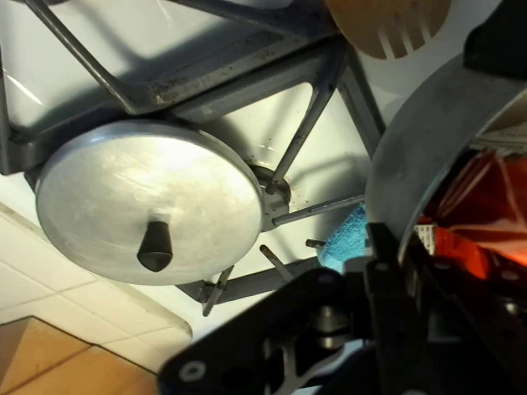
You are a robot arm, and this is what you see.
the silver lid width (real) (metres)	0.15
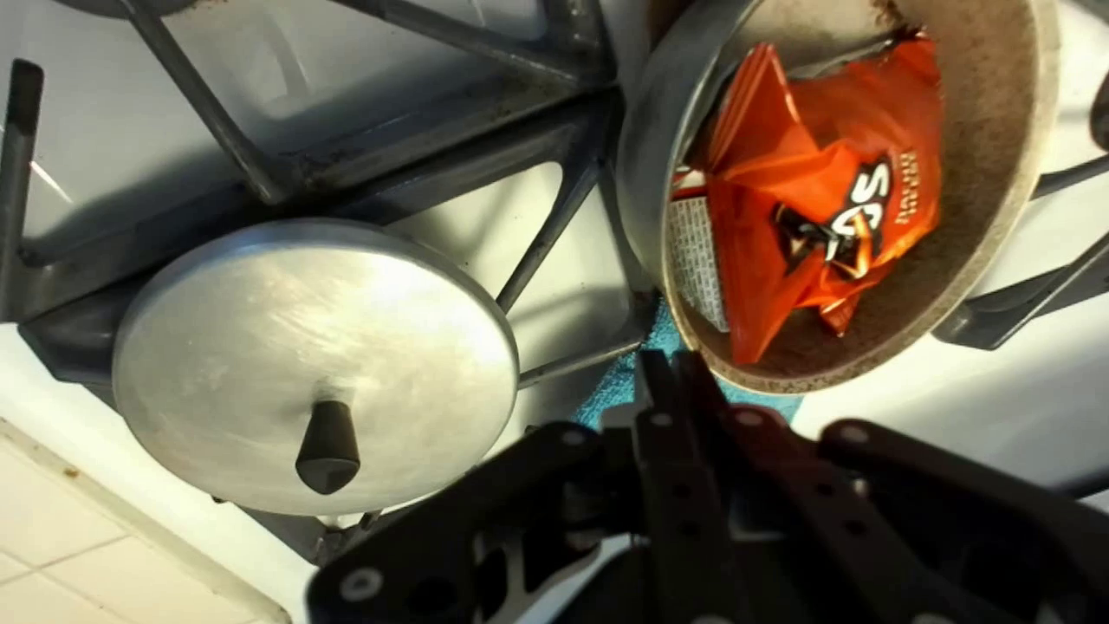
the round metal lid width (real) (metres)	0.15
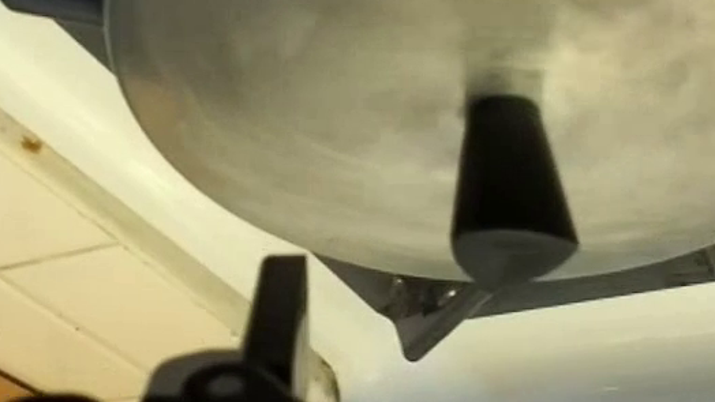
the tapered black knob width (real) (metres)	0.02
